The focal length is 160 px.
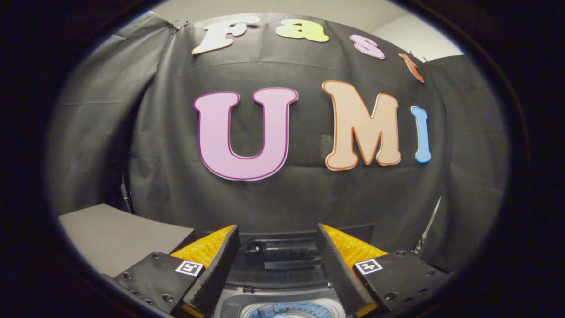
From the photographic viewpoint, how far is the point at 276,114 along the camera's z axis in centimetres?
44.4

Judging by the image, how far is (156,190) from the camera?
1.465 ft

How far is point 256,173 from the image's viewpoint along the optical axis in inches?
18.36

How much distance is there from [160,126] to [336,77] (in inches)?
25.85

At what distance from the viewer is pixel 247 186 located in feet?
1.551

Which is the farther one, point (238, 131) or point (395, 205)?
point (395, 205)

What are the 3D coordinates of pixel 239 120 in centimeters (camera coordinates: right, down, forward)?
(-13.0, -13.5, 45.6)

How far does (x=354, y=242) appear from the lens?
0.308 feet

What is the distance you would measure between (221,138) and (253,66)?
0.986 ft

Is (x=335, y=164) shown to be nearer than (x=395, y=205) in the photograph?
Yes

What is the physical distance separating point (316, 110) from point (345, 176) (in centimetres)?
25.1

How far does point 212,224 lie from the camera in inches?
19.01

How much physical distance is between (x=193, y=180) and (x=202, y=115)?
0.830 ft

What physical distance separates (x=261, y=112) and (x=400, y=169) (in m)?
0.568

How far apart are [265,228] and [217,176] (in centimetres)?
25.5

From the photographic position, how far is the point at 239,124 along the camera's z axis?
45.8 centimetres

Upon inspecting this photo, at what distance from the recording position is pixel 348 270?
0.059 meters

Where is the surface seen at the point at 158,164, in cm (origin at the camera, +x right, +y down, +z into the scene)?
(-45.6, 1.3, 45.2)

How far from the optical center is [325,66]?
0.451 m

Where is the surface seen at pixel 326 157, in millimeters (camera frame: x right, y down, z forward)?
(126, -6, 438)
